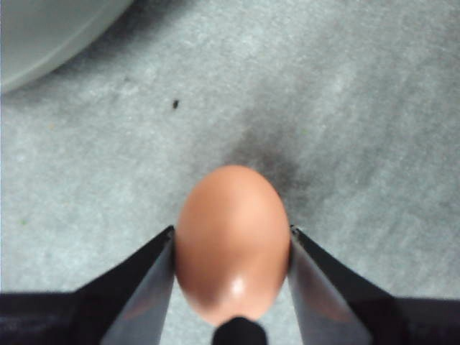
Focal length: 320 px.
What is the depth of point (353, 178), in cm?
13.9
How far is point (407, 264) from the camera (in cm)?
13.9
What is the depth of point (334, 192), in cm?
14.0
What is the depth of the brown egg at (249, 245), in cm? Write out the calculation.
Physical span ~ 3.9 cm
Endpoints: (175, 245), (289, 245)
Apparent span = 289 - 175 = 114 px
Distance from the camera = focal length * physical span / apparent span = 320 * 3.9 / 114 = 10.9 cm
